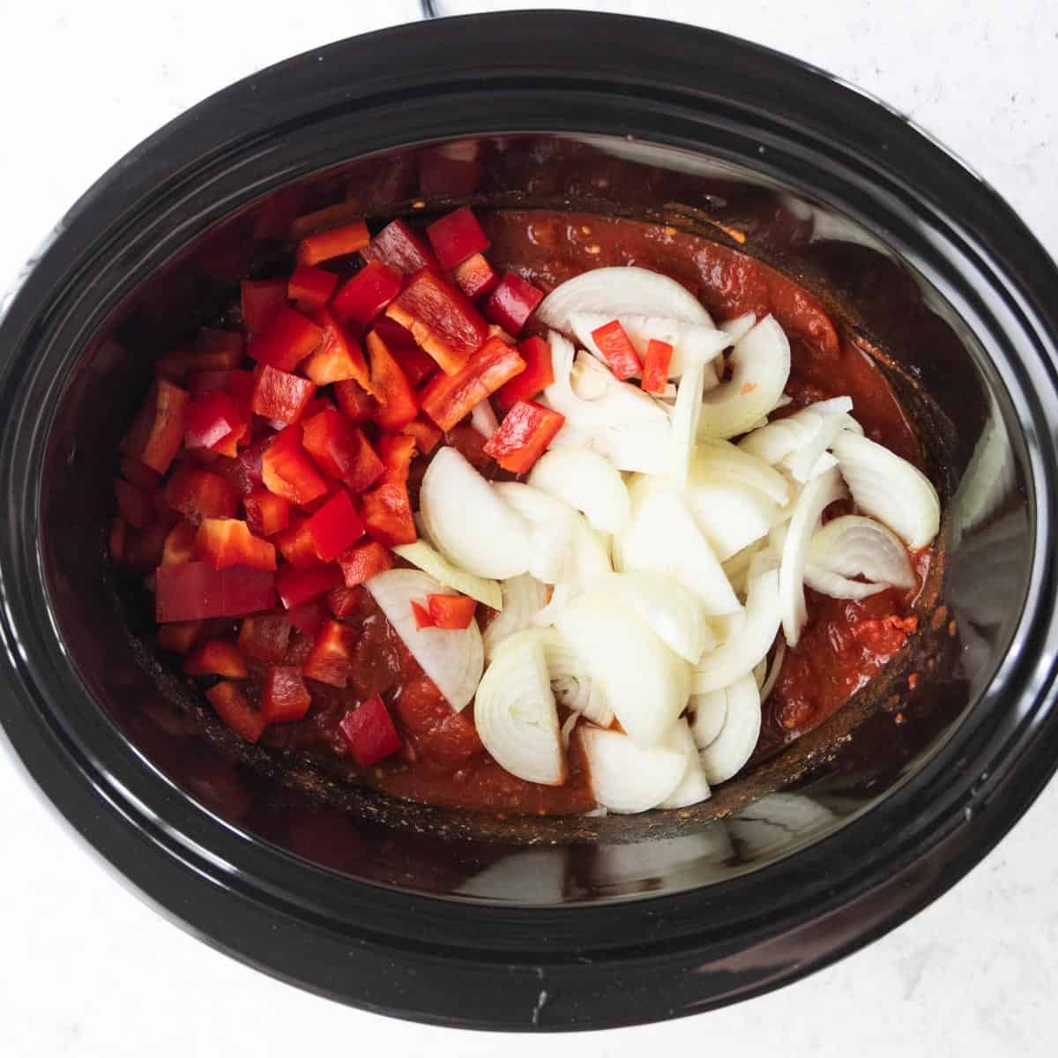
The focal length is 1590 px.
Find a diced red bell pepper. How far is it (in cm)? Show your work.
Location: (211, 592)
Edge pixels: (154, 593), (274, 588)
Span in pixels = √((274 - 154)² + (593 - 588)²) = 120 px
True span ≈ 3.8 cm
Depth = focal length · true span / span in pixels = 1590 · 3.8 / 120 = 50.4 cm
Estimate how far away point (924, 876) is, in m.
0.46
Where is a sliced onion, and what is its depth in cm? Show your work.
Location: (800, 548)
Edge pixels: (787, 641), (830, 470)
Span in pixels = √((830 - 787)² + (641 - 470)²) = 176 px
True span ≈ 5.7 cm
Depth = focal length · true span / span in pixels = 1590 · 5.7 / 176 = 51.5 cm
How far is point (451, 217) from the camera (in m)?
0.51
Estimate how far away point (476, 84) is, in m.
0.45
